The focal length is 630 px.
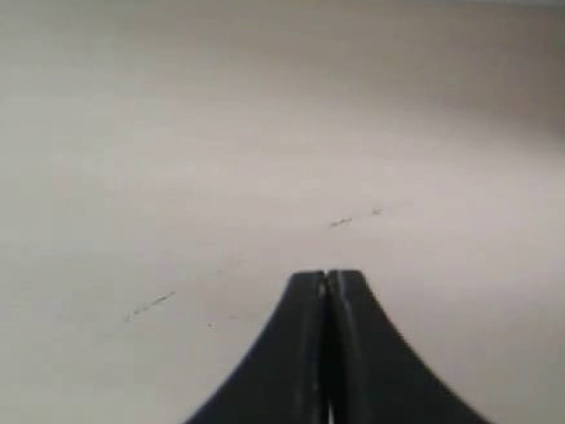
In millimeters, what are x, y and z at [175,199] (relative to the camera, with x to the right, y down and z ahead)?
(-66, -8, 397)

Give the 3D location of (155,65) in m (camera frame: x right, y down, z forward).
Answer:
(-0.104, -0.120, 0.520)

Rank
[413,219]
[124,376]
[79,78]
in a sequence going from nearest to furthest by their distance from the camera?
[124,376] < [413,219] < [79,78]

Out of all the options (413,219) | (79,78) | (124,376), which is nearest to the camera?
(124,376)

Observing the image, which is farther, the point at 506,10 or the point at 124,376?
the point at 506,10

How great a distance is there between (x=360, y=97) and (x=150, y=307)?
0.242 metres

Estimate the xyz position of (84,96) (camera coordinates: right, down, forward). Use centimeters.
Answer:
(-14.8, -8.7, 48.2)

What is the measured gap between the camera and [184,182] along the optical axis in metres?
0.409

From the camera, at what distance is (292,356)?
8.8 centimetres

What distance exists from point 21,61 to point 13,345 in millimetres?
284

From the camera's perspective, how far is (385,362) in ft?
0.279

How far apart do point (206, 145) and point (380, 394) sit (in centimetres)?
37.4

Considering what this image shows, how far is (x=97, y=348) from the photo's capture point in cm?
31.6

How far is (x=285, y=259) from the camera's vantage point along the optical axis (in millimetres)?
361

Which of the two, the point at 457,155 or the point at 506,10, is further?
the point at 506,10

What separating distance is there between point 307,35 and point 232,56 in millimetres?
79

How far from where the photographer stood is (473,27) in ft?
1.933

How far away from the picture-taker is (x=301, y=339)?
9.2cm

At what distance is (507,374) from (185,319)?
0.158m

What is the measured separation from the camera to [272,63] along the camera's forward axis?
526mm

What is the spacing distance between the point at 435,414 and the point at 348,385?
1.2 centimetres

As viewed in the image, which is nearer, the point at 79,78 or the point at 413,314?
the point at 413,314

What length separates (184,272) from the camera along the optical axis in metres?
0.352
